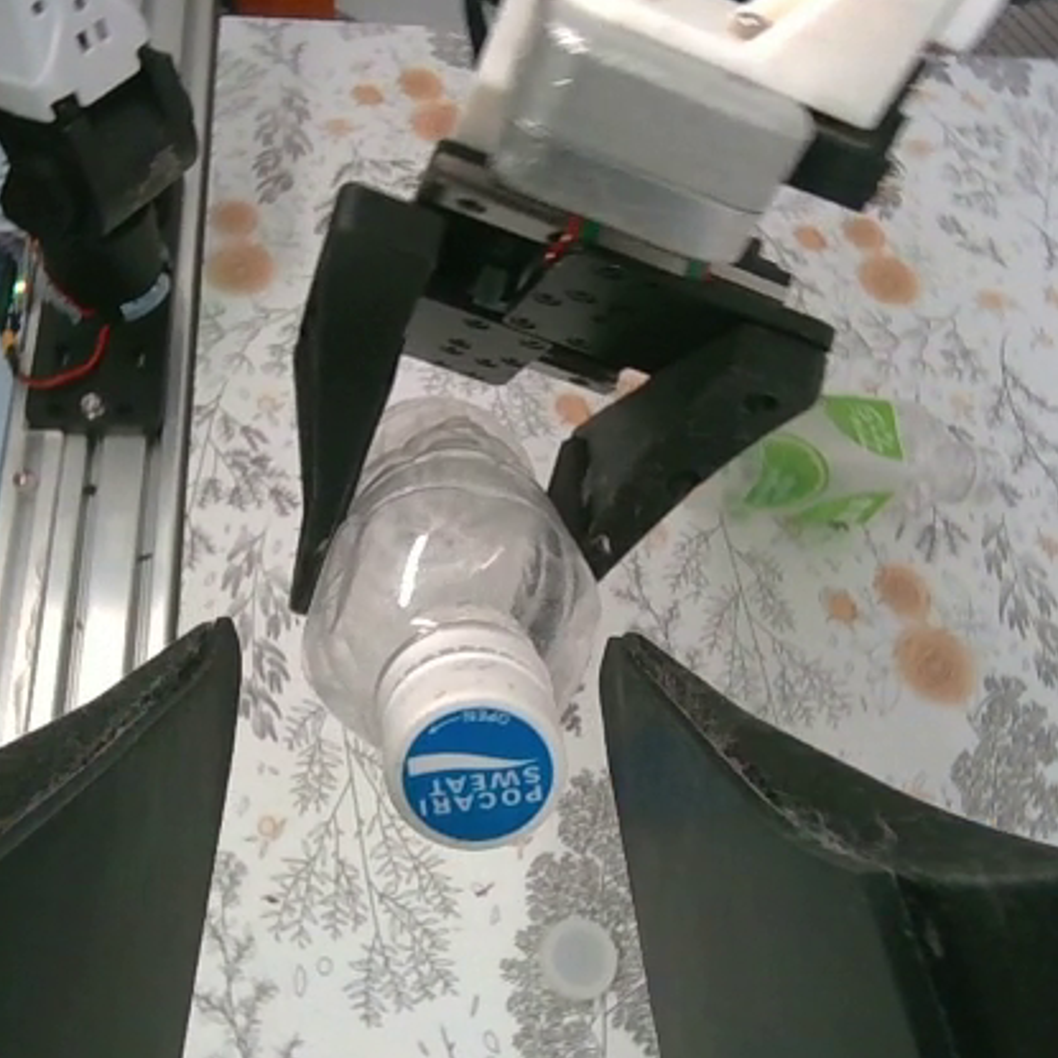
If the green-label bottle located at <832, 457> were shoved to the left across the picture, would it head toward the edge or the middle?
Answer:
The middle
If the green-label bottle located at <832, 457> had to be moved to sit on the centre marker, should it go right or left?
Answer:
Left
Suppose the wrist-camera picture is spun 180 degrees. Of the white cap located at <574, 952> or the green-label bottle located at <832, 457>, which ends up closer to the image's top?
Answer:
The white cap
